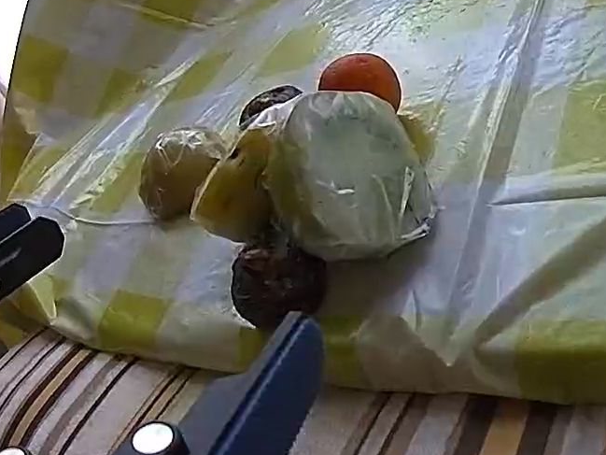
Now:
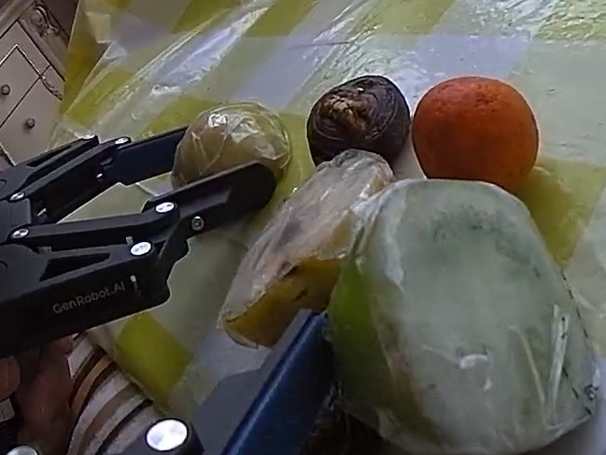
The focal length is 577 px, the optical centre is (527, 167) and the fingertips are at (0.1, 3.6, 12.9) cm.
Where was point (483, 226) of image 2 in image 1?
[359, 117]
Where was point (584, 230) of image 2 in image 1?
[437, 133]
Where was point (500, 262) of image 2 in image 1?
[369, 138]
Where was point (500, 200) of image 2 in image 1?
[371, 101]
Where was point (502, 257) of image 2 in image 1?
[371, 136]
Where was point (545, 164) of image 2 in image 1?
[408, 109]
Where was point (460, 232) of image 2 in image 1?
[344, 120]
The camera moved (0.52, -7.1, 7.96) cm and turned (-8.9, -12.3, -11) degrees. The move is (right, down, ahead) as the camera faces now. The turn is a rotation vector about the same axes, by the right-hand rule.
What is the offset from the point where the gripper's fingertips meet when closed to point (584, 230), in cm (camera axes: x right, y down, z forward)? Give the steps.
Same point in image 1: (437, 133)
Lens distortion: small
With the camera's turn undone = (437, 133) rotated by (8.9, 12.3, 11) degrees = (577, 37)
Shift in y = 37 - 230 = -193 px
Pixels from centre = 37 - 167 = -130 px
Depth = (focal length × move down - pixels from centre × move ahead) / shift = (577 × (-7.1) - (-130) × 7.96) / (-193) = (-4096.7 - (-1034.8)) / (-193) = -3061.9 / (-193) = 15.9 cm
Right of the camera = (x - centre x) × depth / focal length = (584 - 527) × 15.9 / 577 = 1.6 cm
Down from the camera = (y - centre y) × depth / focal length = (230 - 167) × 15.9 / 577 = 1.7 cm
From the fingertips = (right, down, depth) - fingertips = (1.6, 1.7, 15.9) - (0.1, 3.6, 12.9) = (1.5, -1.9, 3.0) cm
Between the fingers? no
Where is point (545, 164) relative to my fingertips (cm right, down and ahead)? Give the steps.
Same point in image 1: (408, 109)
Lens distortion: small
With the camera's turn undone = (408, 109) rotated by (8.9, 12.3, 11) degrees = (553, 8)
Shift in y = 8 - 164 = -156 px
Pixels from centre = 8 - 167 = -159 px
Depth = (focal length × move down - pixels from centre × move ahead) / shift = (577 × (-7.1) - (-159) × 7.96) / (-156) = (-4096.7 - (-1265.64)) / (-156) = -2831.06 / (-156) = 18.1 cm
Right of the camera = (x - centre x) × depth / focal length = (545 - 527) × 18.1 / 577 = 0.6 cm
Down from the camera = (y - centre y) × depth / focal length = (164 - 167) × 18.1 / 577 = -0.1 cm
From the fingertips = (right, down, depth) - fingertips = (0.6, -0.1, 18.1) - (0.1, 3.6, 12.9) = (0.5, -3.7, 5.2) cm
Between the fingers? no
